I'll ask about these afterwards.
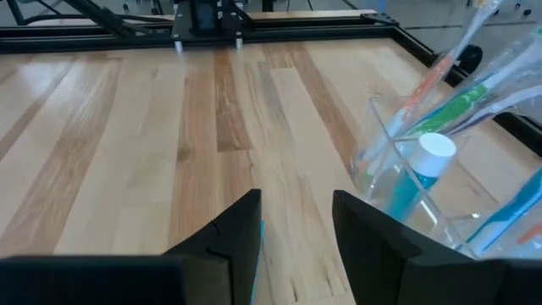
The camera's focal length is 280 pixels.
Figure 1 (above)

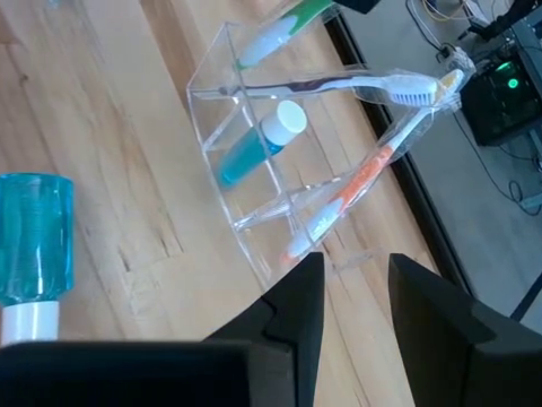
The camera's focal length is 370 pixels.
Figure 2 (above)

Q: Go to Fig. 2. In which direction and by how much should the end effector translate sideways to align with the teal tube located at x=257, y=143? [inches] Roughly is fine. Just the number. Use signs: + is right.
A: -2
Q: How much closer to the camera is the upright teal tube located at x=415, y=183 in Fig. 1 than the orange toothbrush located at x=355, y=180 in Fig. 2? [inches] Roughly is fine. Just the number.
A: 3
